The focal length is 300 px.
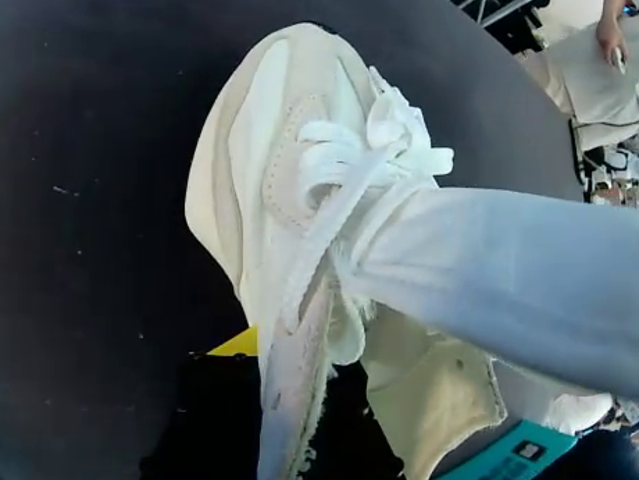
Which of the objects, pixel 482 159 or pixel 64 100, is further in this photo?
pixel 482 159

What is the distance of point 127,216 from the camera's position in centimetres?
14.2

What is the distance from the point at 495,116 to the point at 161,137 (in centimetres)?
36.5

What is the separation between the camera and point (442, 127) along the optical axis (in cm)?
25.0

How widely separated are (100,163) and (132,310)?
91 millimetres

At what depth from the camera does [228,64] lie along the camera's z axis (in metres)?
0.166

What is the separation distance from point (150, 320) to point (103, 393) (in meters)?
0.067

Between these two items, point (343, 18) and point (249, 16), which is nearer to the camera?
point (249, 16)

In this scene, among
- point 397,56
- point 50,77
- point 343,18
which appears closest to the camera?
point 50,77

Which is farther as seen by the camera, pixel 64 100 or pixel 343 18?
pixel 343 18

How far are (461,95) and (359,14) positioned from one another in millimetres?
141

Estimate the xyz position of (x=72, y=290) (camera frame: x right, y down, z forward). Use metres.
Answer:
(-0.143, 0.035, 0.127)

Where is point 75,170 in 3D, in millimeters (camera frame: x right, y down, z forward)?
(-143, -39, 126)

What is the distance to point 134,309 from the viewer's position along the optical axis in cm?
14.4

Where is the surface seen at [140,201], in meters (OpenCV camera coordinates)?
(-0.102, -0.021, 0.146)

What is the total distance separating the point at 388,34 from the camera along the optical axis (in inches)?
8.94

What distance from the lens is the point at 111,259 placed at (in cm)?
13.8

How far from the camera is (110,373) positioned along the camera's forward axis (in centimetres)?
13.6

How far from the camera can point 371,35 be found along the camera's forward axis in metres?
0.218

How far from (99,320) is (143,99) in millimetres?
141

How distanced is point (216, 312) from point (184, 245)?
0.146 ft

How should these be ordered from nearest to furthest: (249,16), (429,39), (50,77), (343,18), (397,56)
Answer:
(50,77)
(249,16)
(343,18)
(397,56)
(429,39)

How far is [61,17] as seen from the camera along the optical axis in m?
0.105
